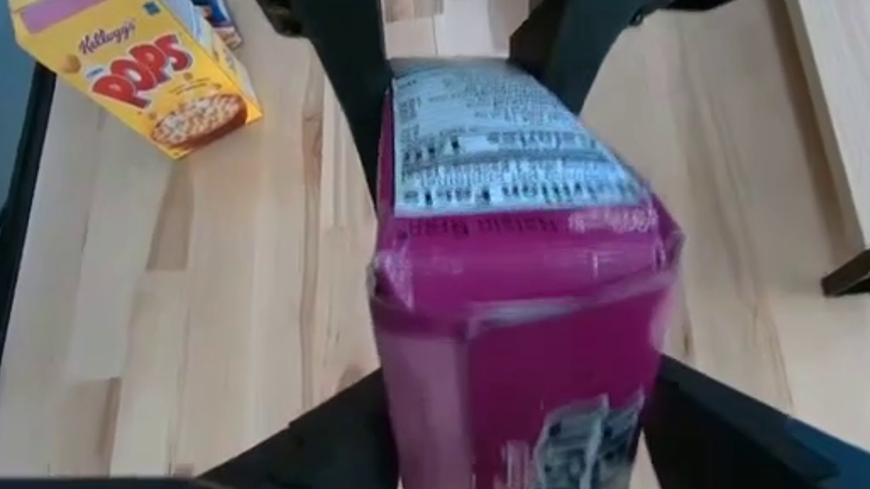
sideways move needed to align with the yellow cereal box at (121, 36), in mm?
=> 203 millimeters to the left
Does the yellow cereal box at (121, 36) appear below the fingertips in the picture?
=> no
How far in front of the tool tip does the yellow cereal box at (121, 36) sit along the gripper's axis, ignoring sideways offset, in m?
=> 0.229 meters
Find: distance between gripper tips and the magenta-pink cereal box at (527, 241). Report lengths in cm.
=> 5.1 centimeters
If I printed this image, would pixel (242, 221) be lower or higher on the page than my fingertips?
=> higher
